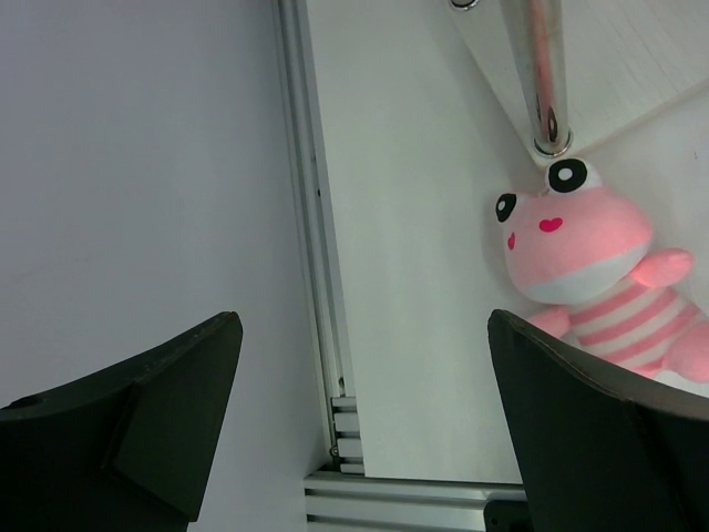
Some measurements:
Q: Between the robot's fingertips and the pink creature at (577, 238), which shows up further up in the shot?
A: the pink creature at (577, 238)
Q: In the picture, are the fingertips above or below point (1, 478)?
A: above
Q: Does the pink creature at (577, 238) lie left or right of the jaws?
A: right
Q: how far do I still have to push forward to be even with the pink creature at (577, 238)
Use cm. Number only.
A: 13.7
